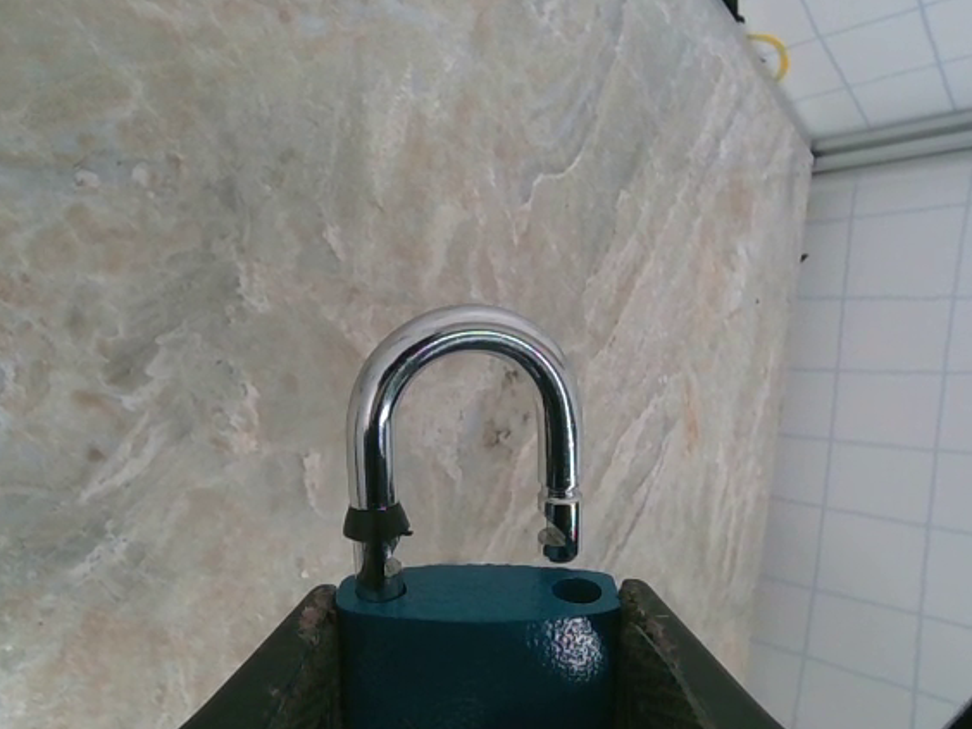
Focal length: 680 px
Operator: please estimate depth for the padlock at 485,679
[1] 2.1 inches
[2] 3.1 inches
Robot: 2
